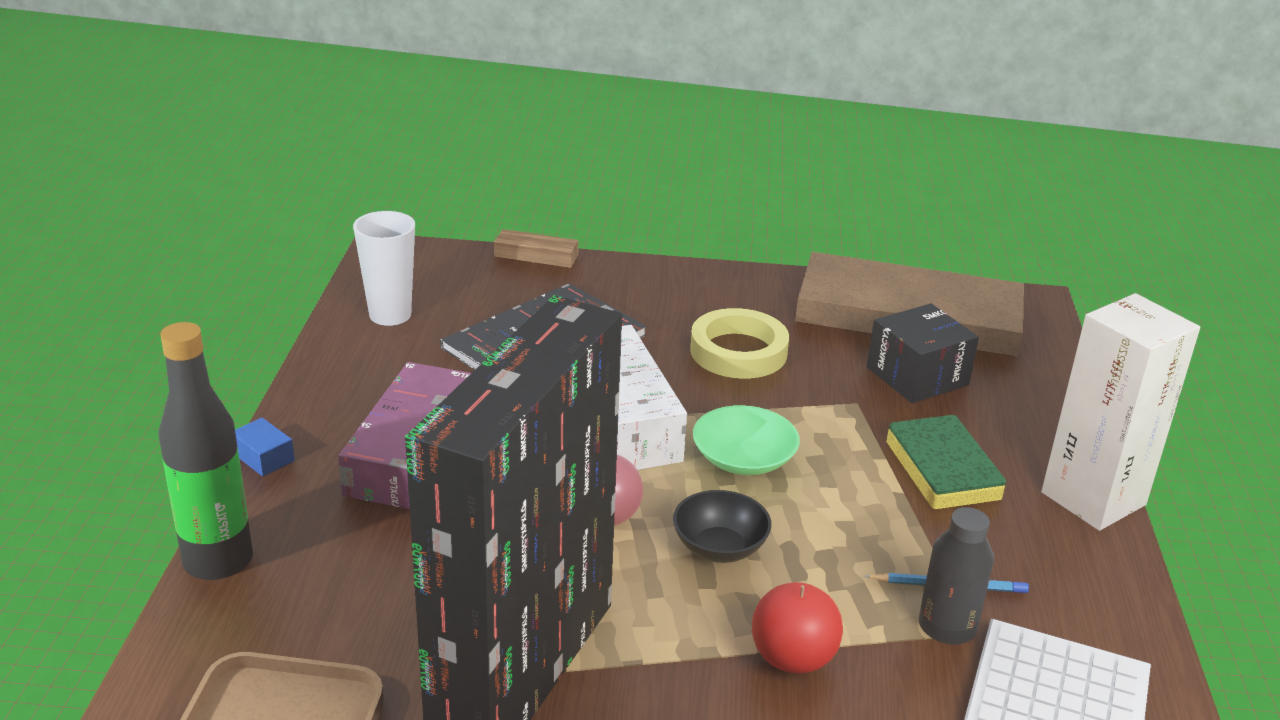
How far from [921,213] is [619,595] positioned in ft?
7.920

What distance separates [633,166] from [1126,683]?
2629mm

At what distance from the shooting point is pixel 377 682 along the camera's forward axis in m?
1.068

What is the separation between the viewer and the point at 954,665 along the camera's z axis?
1.131m

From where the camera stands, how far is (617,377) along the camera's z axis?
1.040 meters

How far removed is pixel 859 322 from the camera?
1.563 m

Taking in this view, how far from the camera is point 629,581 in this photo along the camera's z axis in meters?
1.198

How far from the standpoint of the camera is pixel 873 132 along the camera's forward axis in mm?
3833

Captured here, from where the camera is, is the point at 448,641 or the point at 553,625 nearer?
the point at 448,641

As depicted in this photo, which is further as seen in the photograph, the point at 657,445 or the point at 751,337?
the point at 751,337

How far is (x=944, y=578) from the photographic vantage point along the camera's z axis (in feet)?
3.669

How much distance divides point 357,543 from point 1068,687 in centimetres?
61.4

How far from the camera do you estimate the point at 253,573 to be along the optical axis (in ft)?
3.904

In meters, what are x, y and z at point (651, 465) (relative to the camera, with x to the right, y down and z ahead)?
(0.011, 0.102, 1.335)

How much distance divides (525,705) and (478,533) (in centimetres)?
21.2

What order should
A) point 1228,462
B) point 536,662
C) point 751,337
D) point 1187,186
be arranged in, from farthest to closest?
1. point 1187,186
2. point 1228,462
3. point 751,337
4. point 536,662

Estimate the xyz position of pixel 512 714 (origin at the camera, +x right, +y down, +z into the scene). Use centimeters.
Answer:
(-9.4, 26.3, 102.1)
